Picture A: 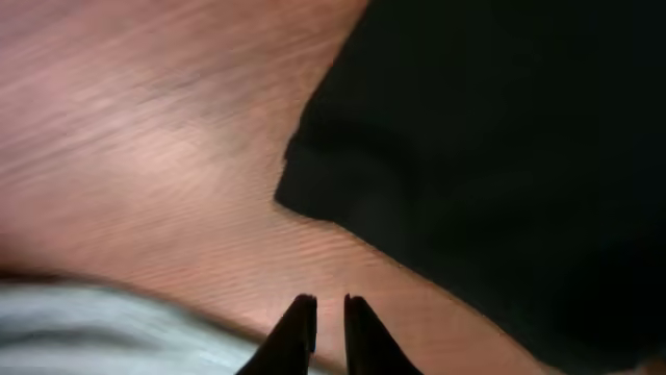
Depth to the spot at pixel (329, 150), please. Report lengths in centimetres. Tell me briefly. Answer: Estimated at 12.7 cm.
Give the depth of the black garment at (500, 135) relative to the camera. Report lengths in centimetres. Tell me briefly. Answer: Somewhere near 11.6 cm.
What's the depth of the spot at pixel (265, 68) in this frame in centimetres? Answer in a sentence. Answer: It's about 12.3 cm away.
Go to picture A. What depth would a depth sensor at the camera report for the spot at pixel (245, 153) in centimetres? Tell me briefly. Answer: 13.4 cm or so.
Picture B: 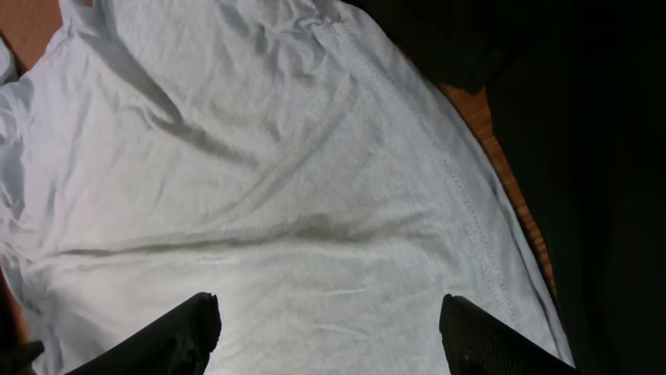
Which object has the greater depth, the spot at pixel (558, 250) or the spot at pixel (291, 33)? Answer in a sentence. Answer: My answer is the spot at pixel (291, 33).
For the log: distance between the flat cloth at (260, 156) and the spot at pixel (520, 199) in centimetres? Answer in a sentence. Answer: That's roughly 17.0 cm.
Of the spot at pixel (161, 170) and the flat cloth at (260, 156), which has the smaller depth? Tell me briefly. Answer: The flat cloth at (260, 156).
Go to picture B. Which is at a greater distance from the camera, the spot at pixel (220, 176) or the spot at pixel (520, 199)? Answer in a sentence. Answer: It would be the spot at pixel (220, 176).
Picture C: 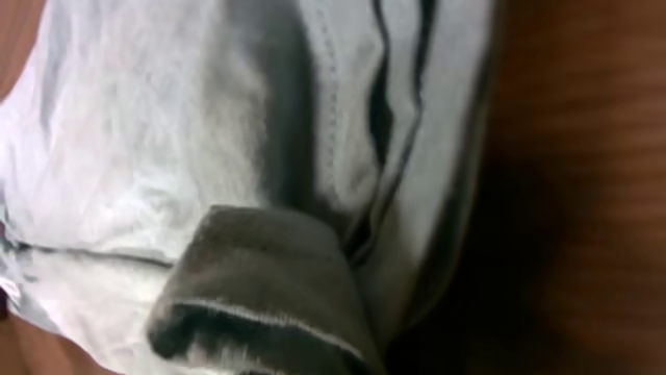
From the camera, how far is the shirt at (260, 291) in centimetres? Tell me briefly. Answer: 6.9 cm, roughly.
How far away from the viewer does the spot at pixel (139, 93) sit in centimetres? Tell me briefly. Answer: Somewhere near 13.4 cm.
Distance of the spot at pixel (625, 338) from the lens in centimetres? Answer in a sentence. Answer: It's roughly 6.0 cm from the lens.
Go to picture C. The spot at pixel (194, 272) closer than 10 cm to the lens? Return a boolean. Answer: True
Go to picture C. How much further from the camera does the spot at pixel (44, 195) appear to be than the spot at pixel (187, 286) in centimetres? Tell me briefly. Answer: Looks like 16.2 cm.
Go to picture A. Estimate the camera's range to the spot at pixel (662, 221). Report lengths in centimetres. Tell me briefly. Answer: Approximately 11.5 cm.
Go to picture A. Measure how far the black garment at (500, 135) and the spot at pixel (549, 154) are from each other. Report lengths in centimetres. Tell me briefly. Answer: Just about 1.8 cm.
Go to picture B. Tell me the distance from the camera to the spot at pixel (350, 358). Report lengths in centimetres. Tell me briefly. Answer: Somewhere near 23.6 cm.
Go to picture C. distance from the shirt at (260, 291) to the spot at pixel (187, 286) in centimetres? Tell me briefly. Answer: approx 1.6 cm
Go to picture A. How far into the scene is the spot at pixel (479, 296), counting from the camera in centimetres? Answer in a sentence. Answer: It's roughly 13.5 cm from the lens.
